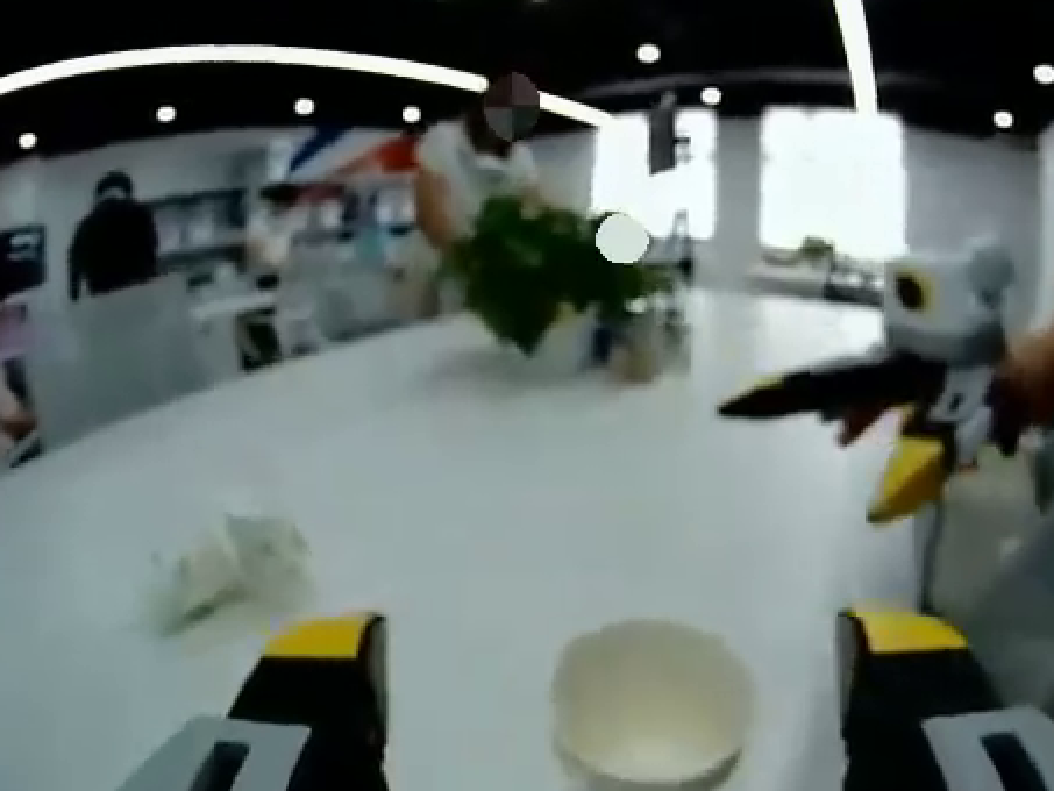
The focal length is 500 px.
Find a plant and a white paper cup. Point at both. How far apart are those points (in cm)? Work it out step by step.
Plant: pixel (531, 266), depth ~ 68.8 cm
White paper cup: pixel (654, 696), depth ~ 14.2 cm
Offset in the image plane ~ 31.8 cm
Depth offset = 68.8 - 14.2 = 54.6 cm
Straight-line distance = sqrt(offset in the image plane**2 + depth offset**2) = sqrt(31.8**2 + 54.6**2) = 63.2 cm
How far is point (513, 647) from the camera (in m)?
0.289
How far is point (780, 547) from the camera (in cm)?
38.5
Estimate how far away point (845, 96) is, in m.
4.074
